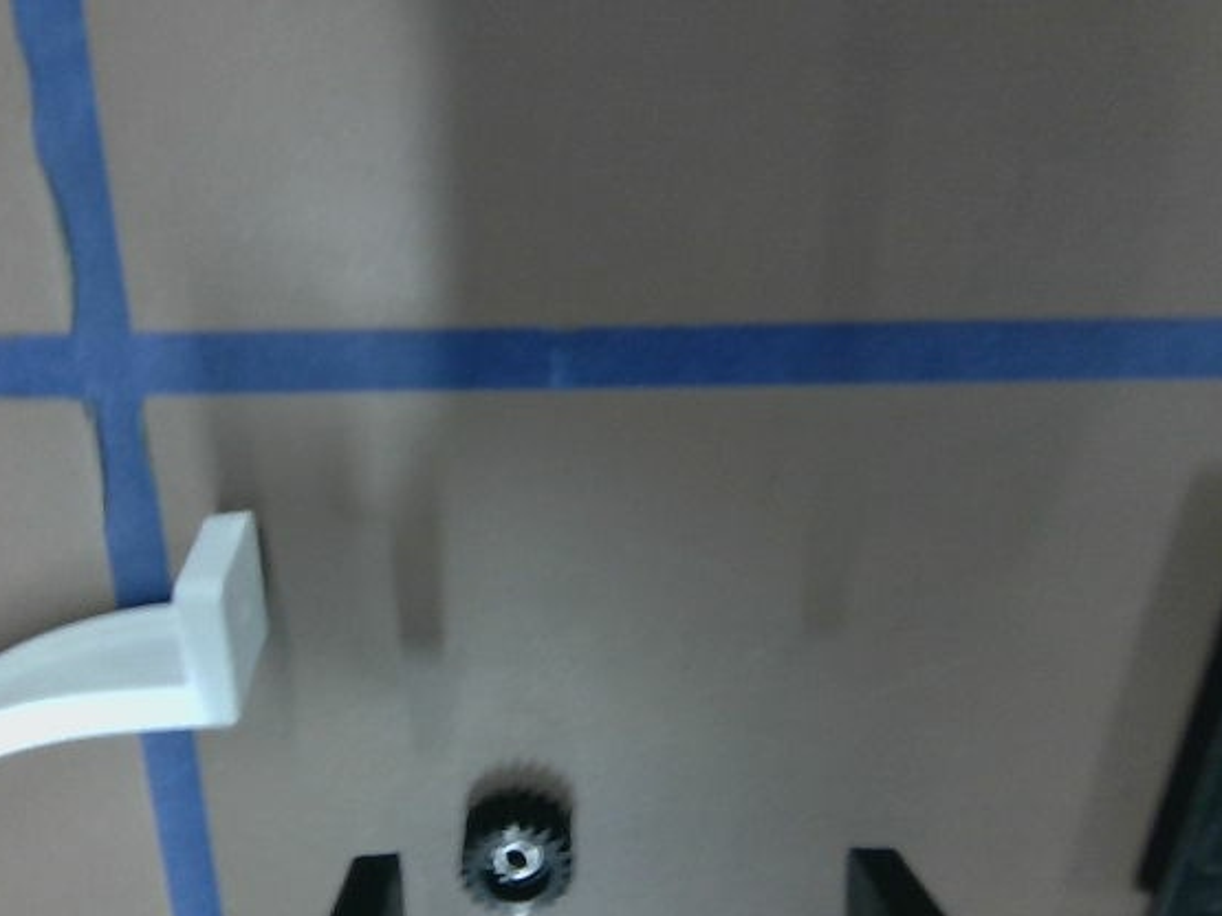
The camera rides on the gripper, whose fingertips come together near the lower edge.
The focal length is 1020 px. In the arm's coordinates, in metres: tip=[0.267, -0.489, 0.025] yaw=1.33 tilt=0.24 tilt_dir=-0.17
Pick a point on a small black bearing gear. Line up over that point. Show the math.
Small black bearing gear: at (516, 864)
Where the gripper would land: (606, 773)
Gap right in the image ≈ -0.018 m
Gap up in the image ≈ -0.016 m
Image right, in the arm's axes = (cos(yaw), sin(yaw)) = (cos(1.33), sin(1.33)) = (0.238, 0.971)
Image up, in the arm's axes = (-sin(yaw), cos(yaw)) = (-0.971, 0.238)
Move = gap right × image right + gap up × image up = -0.018 × (0.238, 0.971) + (-0.016) × (-0.971, 0.238) = (0.011, -0.021) m
Target = tip + move = (0.267, -0.489) + (0.011, -0.021) = (0.278, -0.510) m
Distance to move = √(0.011² + (-0.021)²) = 0.024 m
Lined up already (within 0.02 m)? 0.024 ≥ 0.02, so no
